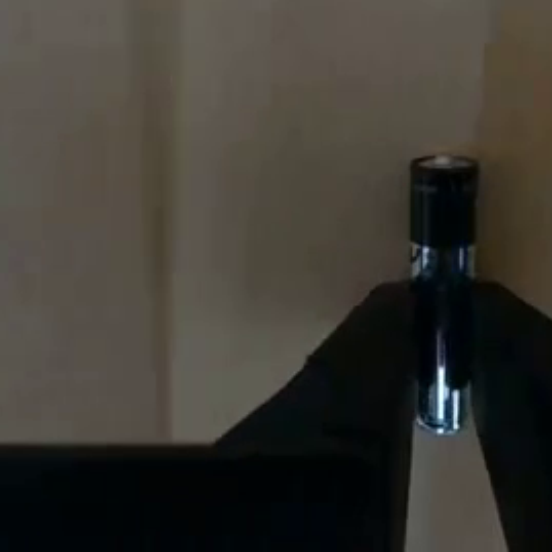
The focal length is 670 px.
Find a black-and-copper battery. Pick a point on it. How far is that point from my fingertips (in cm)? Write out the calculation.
Where the fingertips would meet: at (436, 305), depth ~ 11.0 cm
Black-and-copper battery: at (444, 175), depth ~ 9.8 cm
Forward = object depth - fingertip depth = 9.8 - 11.0 = -1.2 cm
Right of the fingertips ~ 0.0 cm
Down from the fingertips ~ -2.1 cm
Total distance = sqrt(forward**2 + right**2 + down**2) = sqrt((-1.2)**2 + 0.0**2 + (-2.1)**2) = 2.4 cm
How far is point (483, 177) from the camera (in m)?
0.104
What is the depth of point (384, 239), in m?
0.106
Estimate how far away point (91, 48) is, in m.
0.098
